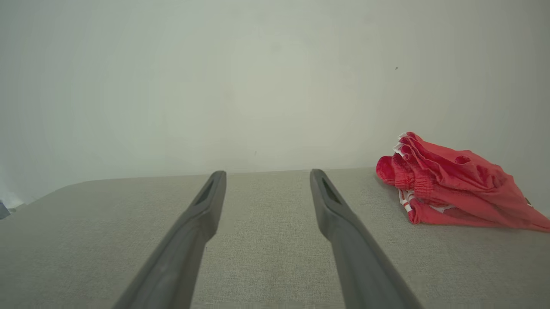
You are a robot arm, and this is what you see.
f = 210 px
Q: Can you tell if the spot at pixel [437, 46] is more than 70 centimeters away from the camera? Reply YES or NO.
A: NO
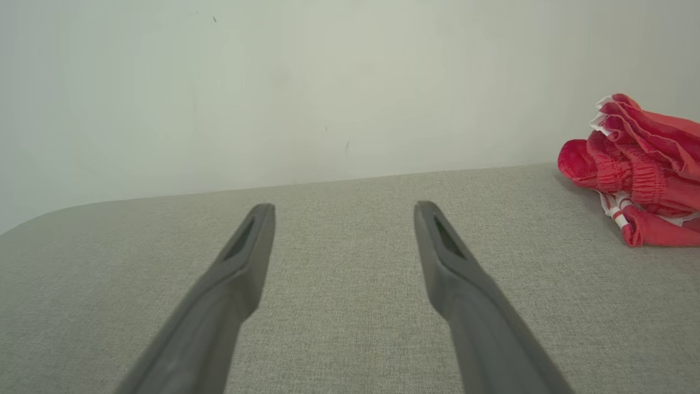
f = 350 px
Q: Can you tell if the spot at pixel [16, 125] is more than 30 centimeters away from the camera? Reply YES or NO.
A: YES
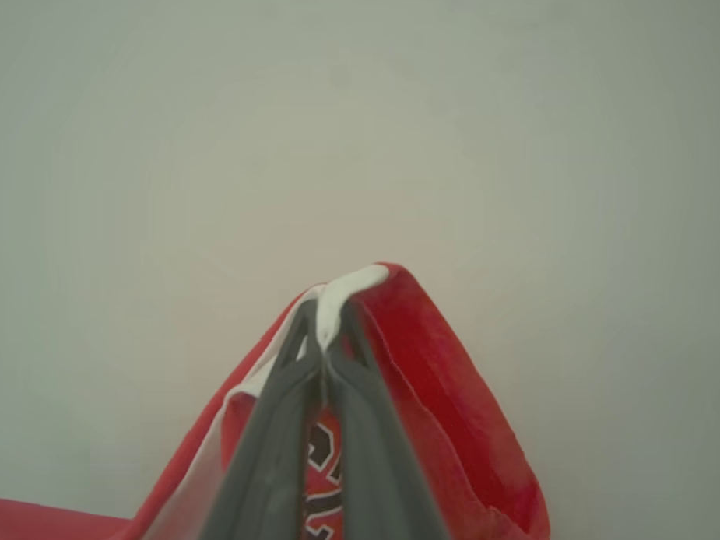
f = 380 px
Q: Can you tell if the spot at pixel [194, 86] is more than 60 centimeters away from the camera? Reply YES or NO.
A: NO
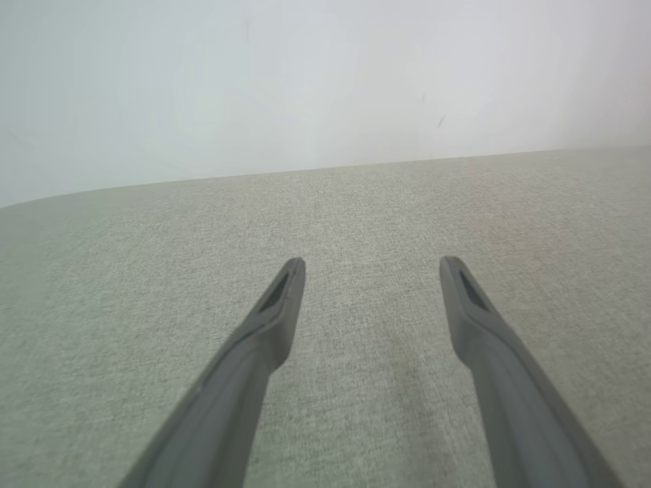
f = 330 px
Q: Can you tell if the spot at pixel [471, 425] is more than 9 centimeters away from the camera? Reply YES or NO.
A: YES
